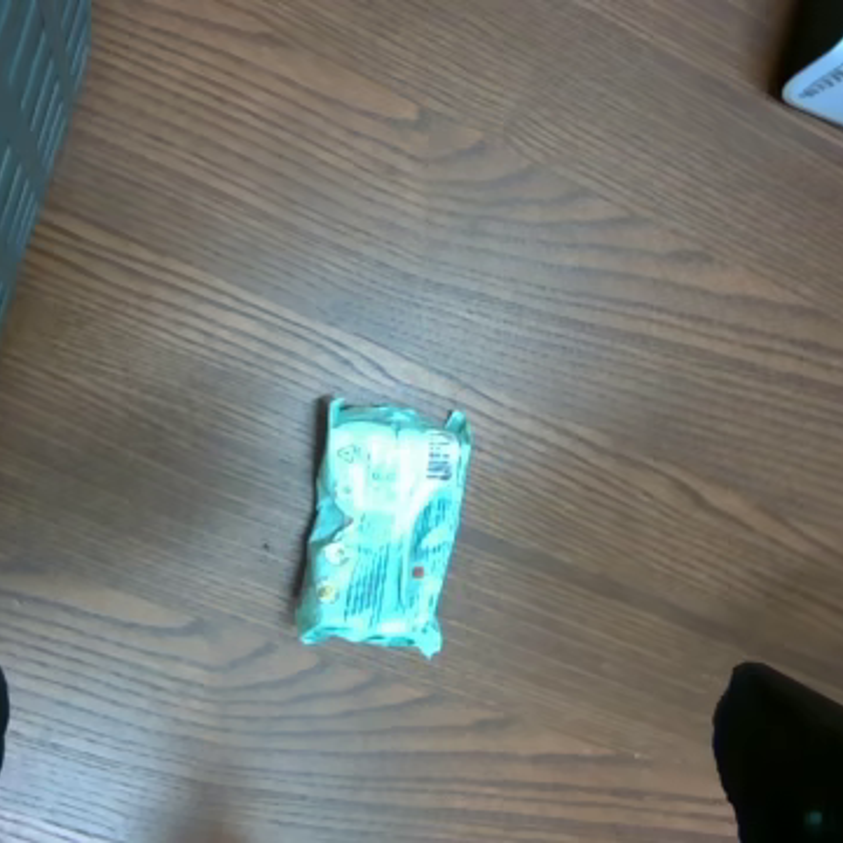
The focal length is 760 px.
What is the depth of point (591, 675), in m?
0.429
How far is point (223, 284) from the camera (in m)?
0.376
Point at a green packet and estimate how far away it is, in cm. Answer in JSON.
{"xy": [392, 476], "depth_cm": 37.6}
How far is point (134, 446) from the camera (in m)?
0.373
